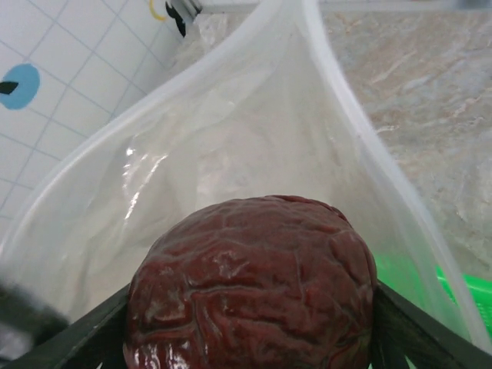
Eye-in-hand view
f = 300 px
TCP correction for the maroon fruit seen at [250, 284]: 0.2cm left, then 2.2cm up
